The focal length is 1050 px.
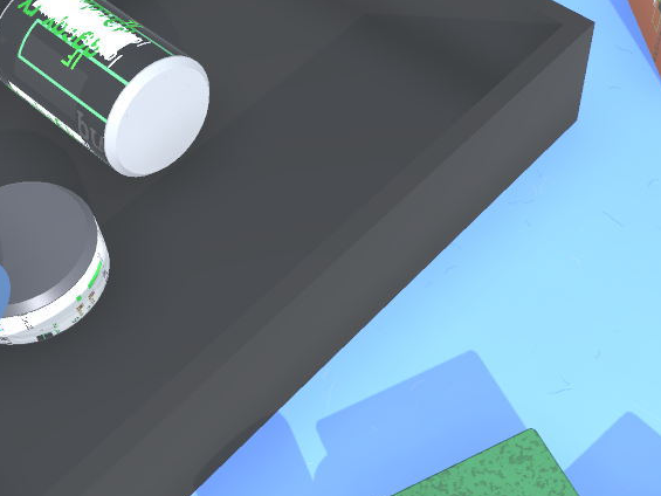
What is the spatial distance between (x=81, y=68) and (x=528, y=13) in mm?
239

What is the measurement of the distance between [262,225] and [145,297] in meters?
0.075

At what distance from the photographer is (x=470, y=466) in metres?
0.452

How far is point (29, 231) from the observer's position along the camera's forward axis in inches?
21.05

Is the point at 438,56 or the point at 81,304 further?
the point at 438,56

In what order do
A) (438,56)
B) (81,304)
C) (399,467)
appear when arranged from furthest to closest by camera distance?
(438,56)
(81,304)
(399,467)

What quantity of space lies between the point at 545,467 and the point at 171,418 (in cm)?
16.0

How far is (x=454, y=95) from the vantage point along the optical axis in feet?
2.026

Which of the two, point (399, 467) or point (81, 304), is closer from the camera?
point (399, 467)

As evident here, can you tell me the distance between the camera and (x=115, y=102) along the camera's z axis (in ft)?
1.769

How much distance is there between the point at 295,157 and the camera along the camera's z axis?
598 millimetres

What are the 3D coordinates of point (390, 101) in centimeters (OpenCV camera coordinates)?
(3.5, -8.7, 61.8)

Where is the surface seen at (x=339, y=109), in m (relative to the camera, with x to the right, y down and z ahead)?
(0.005, -0.082, 0.617)

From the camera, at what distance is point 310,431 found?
50.1cm

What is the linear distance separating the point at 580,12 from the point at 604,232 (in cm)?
17.0

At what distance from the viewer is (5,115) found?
2.074 ft

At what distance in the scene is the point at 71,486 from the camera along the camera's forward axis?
0.412m
